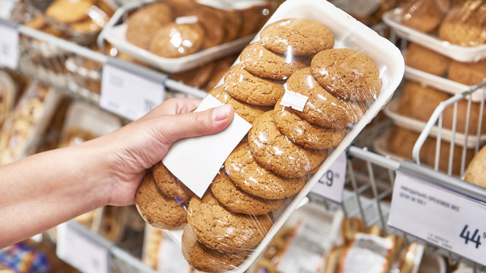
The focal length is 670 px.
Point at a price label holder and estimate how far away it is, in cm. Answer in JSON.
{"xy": [130, 89], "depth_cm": 100.5}
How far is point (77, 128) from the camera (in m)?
1.360
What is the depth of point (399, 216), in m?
0.783
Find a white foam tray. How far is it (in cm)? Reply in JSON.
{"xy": [172, 62], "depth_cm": 99.6}
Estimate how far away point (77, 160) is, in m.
0.850
